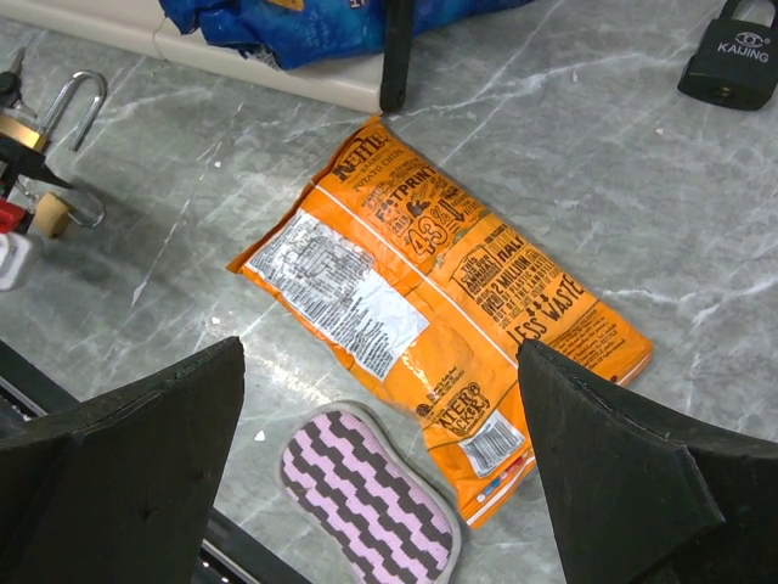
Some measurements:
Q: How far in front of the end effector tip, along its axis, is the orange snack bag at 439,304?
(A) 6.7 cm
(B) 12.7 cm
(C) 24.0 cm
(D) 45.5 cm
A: B
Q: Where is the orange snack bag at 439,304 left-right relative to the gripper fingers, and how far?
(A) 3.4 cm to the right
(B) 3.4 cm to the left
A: A
